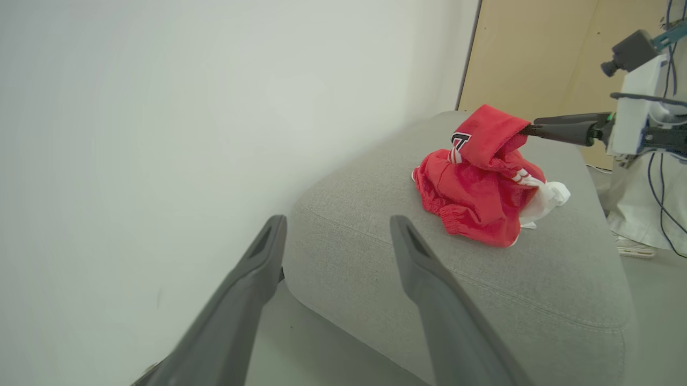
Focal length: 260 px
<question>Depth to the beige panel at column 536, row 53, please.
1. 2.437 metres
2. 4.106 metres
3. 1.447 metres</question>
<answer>3.</answer>
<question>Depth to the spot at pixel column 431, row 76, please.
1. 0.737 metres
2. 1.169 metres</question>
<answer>2.</answer>
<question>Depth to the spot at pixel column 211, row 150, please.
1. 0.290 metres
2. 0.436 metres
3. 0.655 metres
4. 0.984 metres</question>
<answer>2.</answer>
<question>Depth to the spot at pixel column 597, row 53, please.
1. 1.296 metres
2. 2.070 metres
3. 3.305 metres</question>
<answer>1.</answer>
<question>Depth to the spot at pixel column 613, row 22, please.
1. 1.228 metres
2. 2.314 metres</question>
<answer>1.</answer>
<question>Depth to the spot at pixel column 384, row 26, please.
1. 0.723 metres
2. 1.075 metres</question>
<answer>1.</answer>
